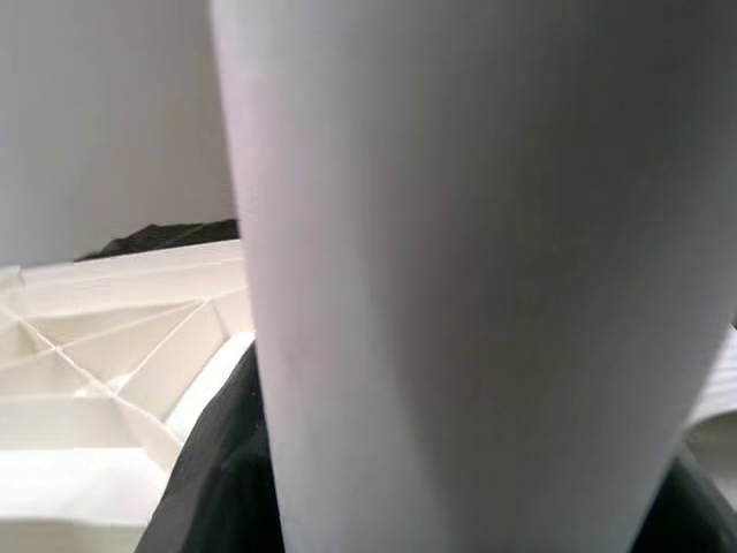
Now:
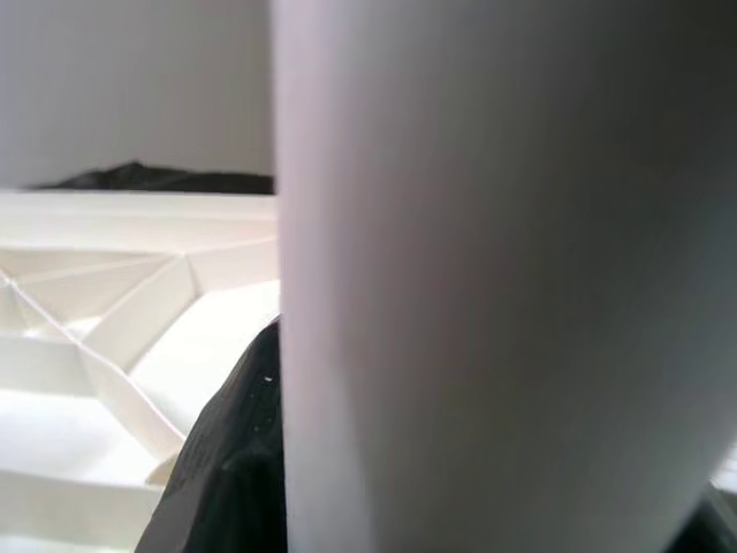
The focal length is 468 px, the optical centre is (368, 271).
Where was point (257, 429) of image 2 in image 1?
on the gripper
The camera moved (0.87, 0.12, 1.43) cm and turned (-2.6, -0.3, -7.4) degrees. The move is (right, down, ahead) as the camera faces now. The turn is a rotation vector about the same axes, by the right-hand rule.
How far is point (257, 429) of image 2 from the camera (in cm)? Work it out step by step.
In image 1: it moves with the camera, so can't triangulate
Estimated depth ≈ 6.6 cm
